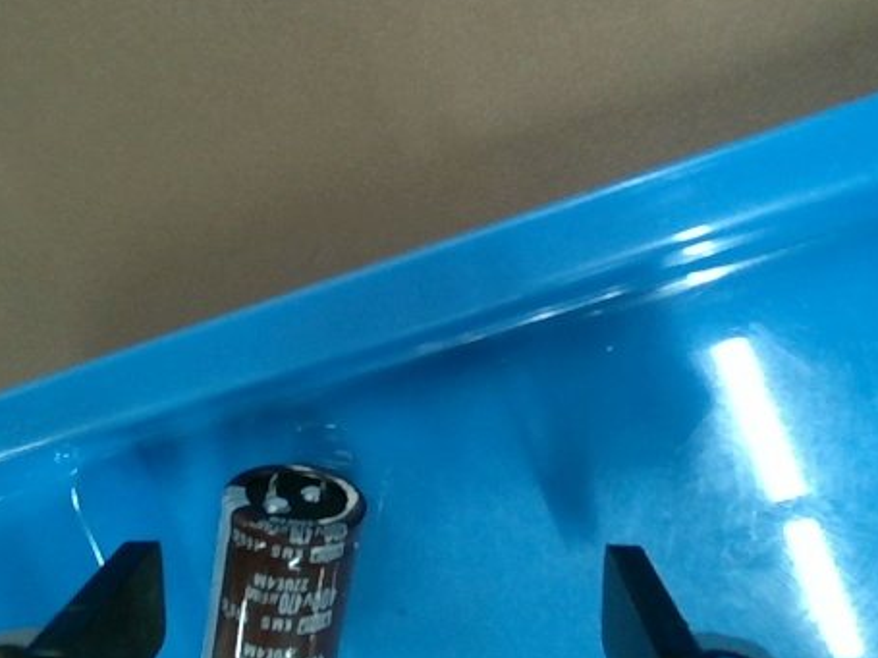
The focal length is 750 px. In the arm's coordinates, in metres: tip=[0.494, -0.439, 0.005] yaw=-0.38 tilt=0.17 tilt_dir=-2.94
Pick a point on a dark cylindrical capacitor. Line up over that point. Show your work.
Dark cylindrical capacitor: at (290, 527)
Where the gripper would land: (392, 563)
Offset right in the picture ≈ -0.014 m
Offset up in the picture ≈ 0.022 m
Picture right, in the arm's axes = (cos(yaw), sin(yaw)) = (cos(-0.38), sin(-0.38)) = (0.929, -0.371)
Picture up, in the arm's axes = (-sin(yaw), cos(yaw)) = (0.371, 0.929)
Move = offset right · picture right + offset up · picture up = -0.014 · (0.929, -0.371) + 0.022 · (0.371, 0.929) = (-0.005, 0.026) m
New position = tip + move = (0.494, -0.439) + (-0.005, 0.026) = (0.489, -0.413) m
Length of the move = √((-0.005)² + 0.026²) = 0.026 m
Lined up already (within 0.02 m)? 0.026 ≥ 0.02, so no
